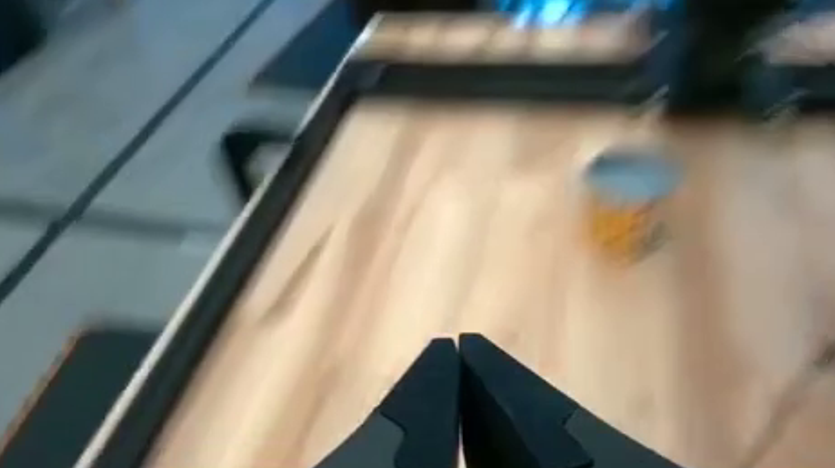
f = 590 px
the can estimated length = 81 millimetres.
the can width = 53 millimetres.
camera range to the can = 415 millimetres.
